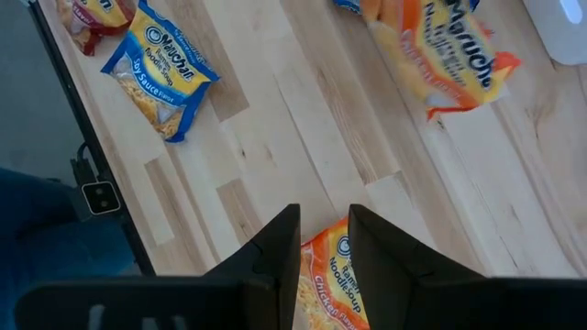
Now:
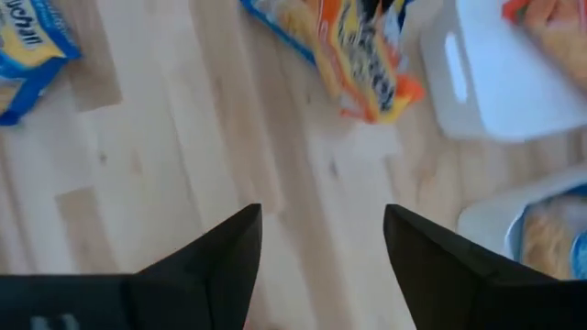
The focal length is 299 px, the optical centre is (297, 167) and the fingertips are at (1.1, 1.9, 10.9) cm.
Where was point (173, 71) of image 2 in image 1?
[283, 71]
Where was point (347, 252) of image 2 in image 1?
[467, 198]
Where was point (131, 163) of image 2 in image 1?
[264, 154]
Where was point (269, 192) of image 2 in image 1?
[381, 156]
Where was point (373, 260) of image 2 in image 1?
[504, 198]
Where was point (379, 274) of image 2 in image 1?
[512, 213]
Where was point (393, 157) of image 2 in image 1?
[500, 100]
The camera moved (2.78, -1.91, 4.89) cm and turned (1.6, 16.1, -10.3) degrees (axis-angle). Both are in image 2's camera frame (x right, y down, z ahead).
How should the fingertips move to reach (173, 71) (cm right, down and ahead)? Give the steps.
Same point in image 1: (283, 71)
Lens distortion: small
Without the rotation = (283, 71) rotated by (-1.6, -16.1, 10.3) degrees = (214, 67)
Disparity in x = 214 - 173 = 41 px
Pixels from centre = 214 - 297 = -83 px
Depth = (focal length * move right - pixels from centre * move ahead) / disparity = (299 * 2.78 - (-83) * 4.89) / 41 = (831.22 - (-405.87)) / 41 = 1237.09 / 41 = 30.2 cm
Right of the camera = (x - centre x) * depth / focal length = (173 - 297) * 30.2 / 299 = -12.5 cm
Down from the camera = (y - centre y) * depth / focal length = (71 - 167) * 30.2 / 299 = -9.7 cm
Offset = (right, down, depth) - fingertips = (-12.5, -9.7, 30.2) - (1.1, 1.9, 10.9) = (-13.6, -11.6, 19.3) cm
If I closed now, would that point be between the fingertips? no
